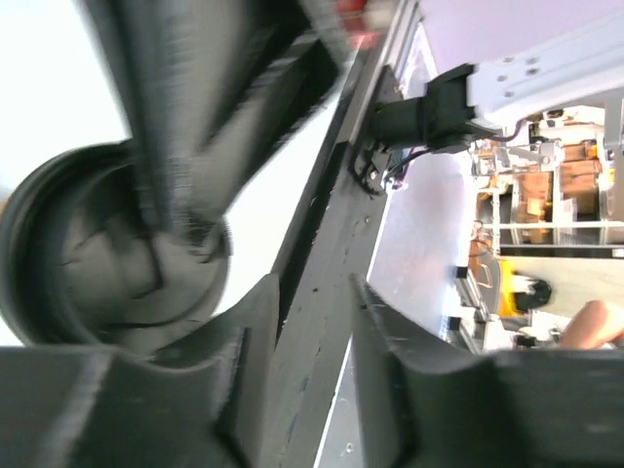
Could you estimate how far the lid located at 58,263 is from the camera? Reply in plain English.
Around 0.110 metres.
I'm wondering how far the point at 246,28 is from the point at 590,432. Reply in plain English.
About 0.110 metres.
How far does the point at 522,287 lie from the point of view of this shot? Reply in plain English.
Estimated at 4.082 metres.
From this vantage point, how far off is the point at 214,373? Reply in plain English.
About 0.061 metres.
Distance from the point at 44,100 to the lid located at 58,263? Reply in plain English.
Roughly 0.135 metres in a straight line.
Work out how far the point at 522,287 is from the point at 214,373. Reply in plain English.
I'd say 4.635 metres.
